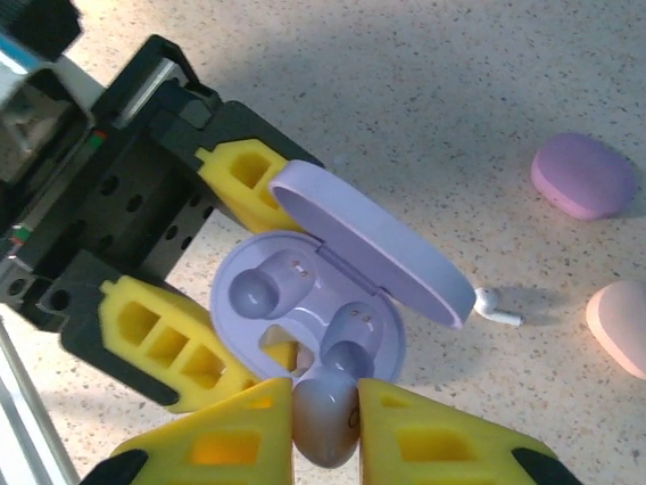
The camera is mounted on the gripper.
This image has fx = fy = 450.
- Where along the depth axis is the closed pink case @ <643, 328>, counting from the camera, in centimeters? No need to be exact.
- 24 cm
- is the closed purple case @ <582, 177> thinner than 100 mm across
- yes
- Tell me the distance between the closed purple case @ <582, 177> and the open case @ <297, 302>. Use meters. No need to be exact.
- 0.22 m
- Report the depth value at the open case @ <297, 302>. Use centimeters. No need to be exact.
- 13 cm
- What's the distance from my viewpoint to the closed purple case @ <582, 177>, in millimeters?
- 265 mm
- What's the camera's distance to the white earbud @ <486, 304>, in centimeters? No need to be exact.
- 27 cm
